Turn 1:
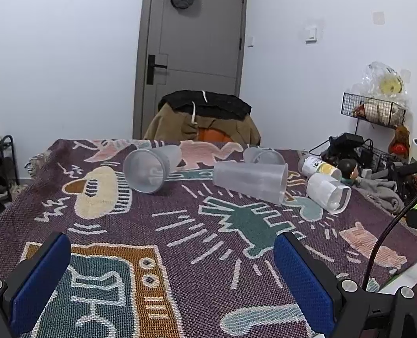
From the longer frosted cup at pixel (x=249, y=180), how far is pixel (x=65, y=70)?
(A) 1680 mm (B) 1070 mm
A
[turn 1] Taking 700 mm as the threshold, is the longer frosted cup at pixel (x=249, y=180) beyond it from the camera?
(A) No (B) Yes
A
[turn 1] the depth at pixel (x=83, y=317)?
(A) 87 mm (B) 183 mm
B
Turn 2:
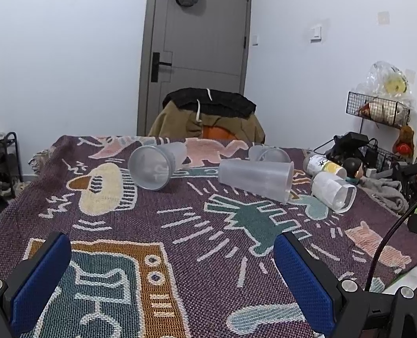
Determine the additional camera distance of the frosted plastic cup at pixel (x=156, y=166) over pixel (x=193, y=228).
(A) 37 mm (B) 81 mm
B
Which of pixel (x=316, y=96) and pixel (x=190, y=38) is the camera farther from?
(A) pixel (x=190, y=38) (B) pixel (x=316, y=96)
A
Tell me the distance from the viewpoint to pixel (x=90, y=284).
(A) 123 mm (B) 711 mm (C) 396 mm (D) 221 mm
D
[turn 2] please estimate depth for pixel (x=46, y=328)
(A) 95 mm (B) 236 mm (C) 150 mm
C
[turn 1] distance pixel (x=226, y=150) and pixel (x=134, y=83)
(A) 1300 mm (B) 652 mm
A
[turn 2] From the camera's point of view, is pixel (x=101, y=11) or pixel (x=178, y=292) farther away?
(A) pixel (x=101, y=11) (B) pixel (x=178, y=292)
A
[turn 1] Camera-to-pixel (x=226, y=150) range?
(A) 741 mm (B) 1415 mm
A
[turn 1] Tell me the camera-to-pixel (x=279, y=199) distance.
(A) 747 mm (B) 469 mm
B
